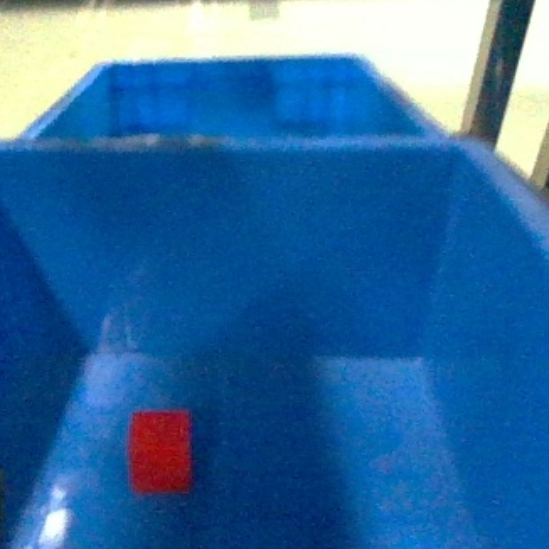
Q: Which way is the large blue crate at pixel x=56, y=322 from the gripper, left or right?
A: left
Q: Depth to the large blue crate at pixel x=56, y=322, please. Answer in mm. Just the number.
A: 517
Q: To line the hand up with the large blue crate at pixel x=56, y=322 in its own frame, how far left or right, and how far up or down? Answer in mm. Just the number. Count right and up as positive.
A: -141, -184
